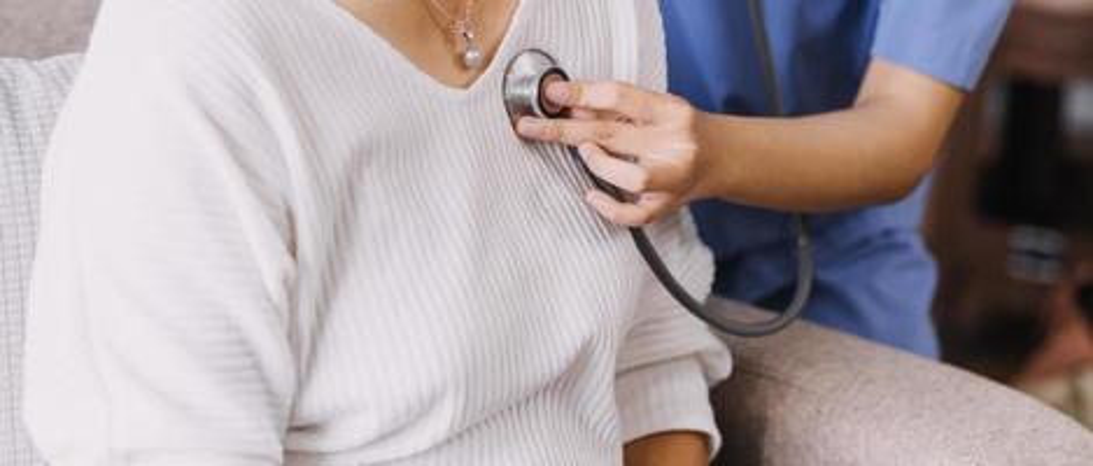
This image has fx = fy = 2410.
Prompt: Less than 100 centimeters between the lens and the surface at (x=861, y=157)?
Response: No

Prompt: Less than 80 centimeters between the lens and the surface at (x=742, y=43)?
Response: No

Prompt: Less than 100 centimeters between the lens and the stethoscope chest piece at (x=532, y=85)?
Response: No

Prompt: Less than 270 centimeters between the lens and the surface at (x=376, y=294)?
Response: Yes

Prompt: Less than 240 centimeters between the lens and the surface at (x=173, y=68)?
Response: Yes

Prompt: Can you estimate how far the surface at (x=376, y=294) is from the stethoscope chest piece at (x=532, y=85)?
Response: Approximately 16.2 centimeters

